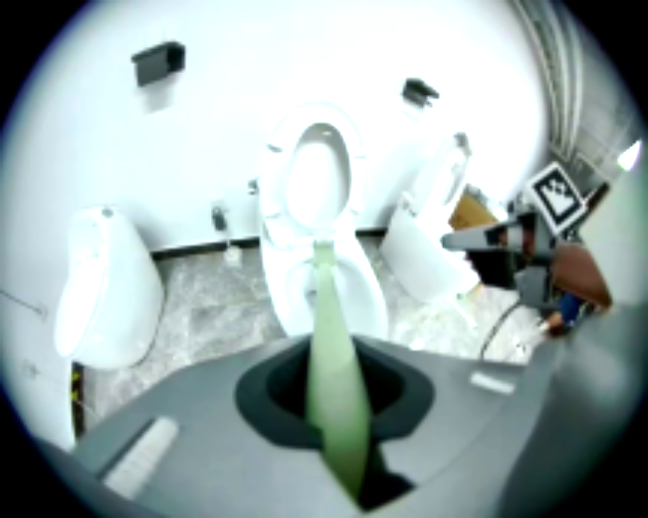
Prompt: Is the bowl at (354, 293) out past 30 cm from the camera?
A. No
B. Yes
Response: B

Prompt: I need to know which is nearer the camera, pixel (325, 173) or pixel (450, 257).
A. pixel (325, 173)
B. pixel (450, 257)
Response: A

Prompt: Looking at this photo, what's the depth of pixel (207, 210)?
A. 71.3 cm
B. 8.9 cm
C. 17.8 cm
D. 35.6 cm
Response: A

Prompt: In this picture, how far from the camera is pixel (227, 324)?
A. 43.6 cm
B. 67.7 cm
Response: B

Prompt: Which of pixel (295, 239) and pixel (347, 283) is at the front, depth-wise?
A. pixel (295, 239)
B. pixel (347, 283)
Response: A

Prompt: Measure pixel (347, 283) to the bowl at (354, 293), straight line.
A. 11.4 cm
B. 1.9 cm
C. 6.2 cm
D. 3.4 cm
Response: C

